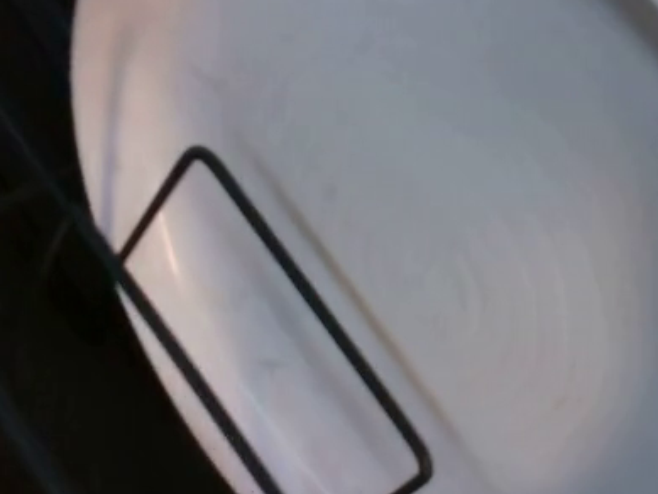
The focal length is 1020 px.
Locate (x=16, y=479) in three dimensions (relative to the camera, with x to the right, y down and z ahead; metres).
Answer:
(-0.082, 0.061, 0.273)

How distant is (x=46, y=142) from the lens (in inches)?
12.19

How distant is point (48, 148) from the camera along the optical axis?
1.014ft

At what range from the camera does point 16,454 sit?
0.905ft

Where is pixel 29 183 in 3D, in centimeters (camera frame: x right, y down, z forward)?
(-8.6, -1.8, 30.4)

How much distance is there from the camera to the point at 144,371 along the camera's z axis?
0.30m

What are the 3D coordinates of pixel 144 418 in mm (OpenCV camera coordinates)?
(-52, 49, 292)

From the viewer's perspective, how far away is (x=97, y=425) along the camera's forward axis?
286 mm

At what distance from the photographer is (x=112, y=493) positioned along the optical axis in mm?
280

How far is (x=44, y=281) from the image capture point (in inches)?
11.65

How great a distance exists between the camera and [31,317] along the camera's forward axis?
11.46 inches

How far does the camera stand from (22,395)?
28.2 cm
